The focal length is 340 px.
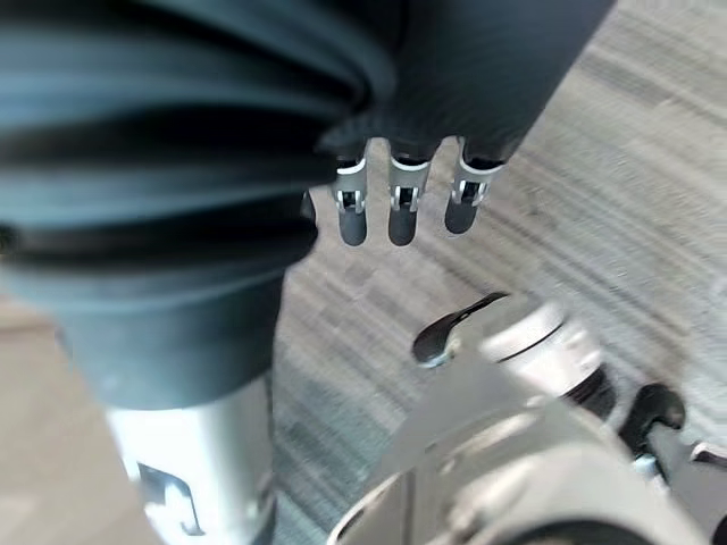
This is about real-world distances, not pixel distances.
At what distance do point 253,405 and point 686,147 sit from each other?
0.686m

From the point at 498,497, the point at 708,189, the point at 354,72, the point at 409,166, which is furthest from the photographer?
the point at 708,189

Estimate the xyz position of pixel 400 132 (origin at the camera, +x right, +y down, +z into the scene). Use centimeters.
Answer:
(1.1, -3.5, 7.9)

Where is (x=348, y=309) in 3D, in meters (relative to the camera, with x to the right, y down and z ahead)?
(-0.011, 0.040, 0.582)

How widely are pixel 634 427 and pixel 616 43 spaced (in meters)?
0.570

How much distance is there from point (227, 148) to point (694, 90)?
726mm

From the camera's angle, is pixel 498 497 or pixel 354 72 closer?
pixel 354 72

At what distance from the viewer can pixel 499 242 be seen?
538mm

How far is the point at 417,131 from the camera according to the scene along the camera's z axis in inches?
3.11

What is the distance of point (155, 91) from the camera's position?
0.042 meters

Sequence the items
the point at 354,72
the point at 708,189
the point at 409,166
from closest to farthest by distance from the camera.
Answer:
the point at 354,72, the point at 409,166, the point at 708,189

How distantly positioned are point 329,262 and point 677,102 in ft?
1.882

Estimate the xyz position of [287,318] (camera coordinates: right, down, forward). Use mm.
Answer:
(-117, 57, 602)

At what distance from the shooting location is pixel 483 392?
0.180m

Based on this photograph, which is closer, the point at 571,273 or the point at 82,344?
the point at 82,344

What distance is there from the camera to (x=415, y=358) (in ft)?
1.807

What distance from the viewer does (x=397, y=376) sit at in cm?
55.7

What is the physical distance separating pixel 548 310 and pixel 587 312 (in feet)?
1.081

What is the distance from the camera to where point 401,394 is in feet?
1.814

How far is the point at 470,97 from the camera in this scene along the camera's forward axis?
7.2 cm

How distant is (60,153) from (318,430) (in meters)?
0.589

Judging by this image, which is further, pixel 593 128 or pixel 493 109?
pixel 593 128

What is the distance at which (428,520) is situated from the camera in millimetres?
113
